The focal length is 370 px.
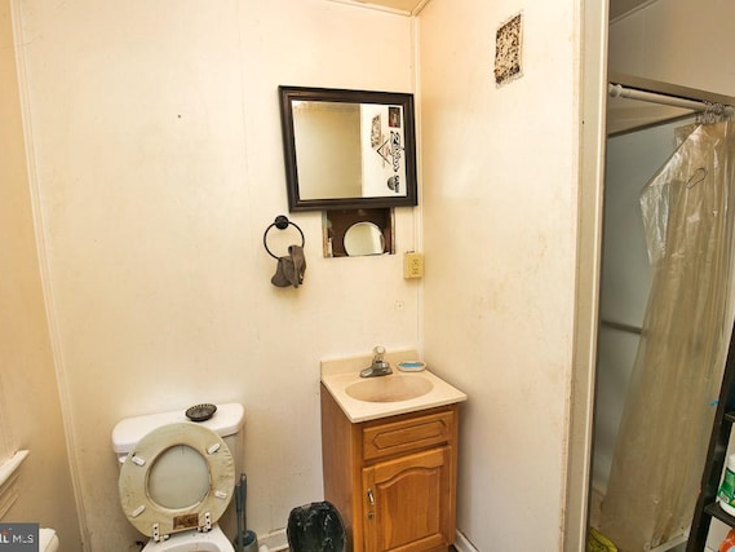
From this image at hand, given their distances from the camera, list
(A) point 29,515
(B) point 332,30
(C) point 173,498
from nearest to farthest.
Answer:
1. (A) point 29,515
2. (C) point 173,498
3. (B) point 332,30

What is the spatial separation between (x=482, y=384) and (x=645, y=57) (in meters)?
1.58

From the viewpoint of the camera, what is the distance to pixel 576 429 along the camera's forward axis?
1.08 meters

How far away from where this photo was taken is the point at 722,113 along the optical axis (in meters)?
1.28

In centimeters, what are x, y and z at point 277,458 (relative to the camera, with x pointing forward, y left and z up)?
(165, 40, -81)

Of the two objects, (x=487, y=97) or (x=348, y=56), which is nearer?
(x=487, y=97)

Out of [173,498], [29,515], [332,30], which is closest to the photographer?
[29,515]

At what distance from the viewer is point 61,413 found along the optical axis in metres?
1.34

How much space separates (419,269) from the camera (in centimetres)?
177

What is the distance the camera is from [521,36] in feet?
3.65

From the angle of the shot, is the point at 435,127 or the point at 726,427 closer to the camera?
the point at 726,427

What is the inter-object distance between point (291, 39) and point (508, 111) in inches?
36.4

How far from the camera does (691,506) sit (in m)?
1.46

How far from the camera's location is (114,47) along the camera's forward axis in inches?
51.5

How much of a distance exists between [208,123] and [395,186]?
0.81 metres

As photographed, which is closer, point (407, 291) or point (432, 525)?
point (432, 525)

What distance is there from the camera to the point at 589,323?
1.04 metres

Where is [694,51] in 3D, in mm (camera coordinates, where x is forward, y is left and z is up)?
(1457, -1266, 872)

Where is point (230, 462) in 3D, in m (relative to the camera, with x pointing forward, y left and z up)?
(1.31, 0.49, -0.66)

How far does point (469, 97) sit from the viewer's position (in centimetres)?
137

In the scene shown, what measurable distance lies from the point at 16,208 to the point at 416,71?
63.2 inches

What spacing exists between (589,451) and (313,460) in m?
1.14

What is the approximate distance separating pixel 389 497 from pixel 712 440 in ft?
3.51
